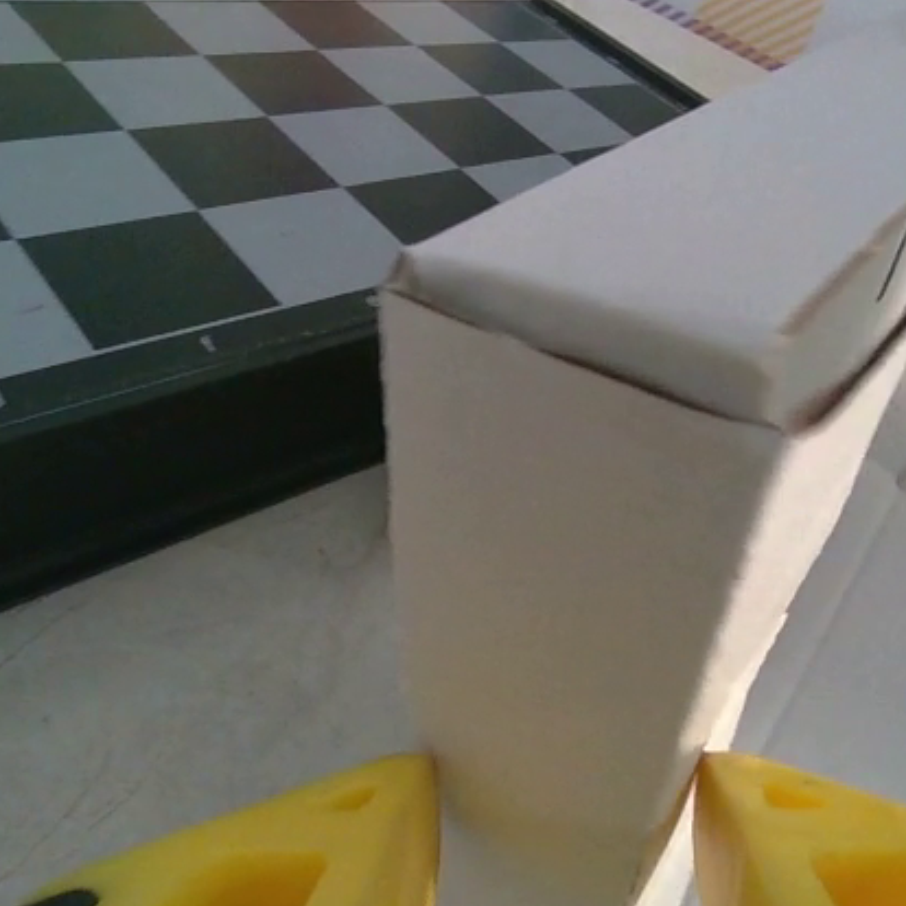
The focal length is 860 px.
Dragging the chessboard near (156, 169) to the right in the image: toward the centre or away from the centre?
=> Toward the centre
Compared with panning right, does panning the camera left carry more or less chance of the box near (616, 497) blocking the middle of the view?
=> Less
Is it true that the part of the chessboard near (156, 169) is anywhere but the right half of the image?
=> Yes
